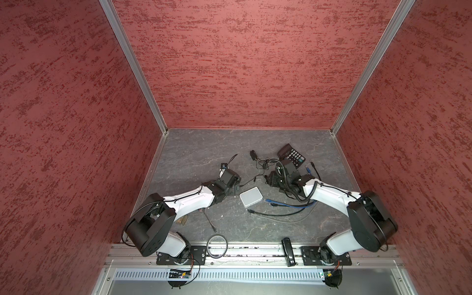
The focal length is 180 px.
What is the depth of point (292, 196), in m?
0.934
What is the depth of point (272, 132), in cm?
123.6
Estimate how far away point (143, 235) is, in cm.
43.1
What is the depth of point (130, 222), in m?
0.454
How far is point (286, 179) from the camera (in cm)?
70.6
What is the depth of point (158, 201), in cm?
48.7
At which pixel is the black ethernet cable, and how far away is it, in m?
(302, 209), 0.890 m
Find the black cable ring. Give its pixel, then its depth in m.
(225, 240), 0.783 m
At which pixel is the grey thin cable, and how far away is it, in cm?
(309, 215), 86.8 cm
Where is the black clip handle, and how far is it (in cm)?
(286, 243), 74.9 cm
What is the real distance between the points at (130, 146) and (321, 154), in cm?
108.5
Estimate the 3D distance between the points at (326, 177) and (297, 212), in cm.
29.1
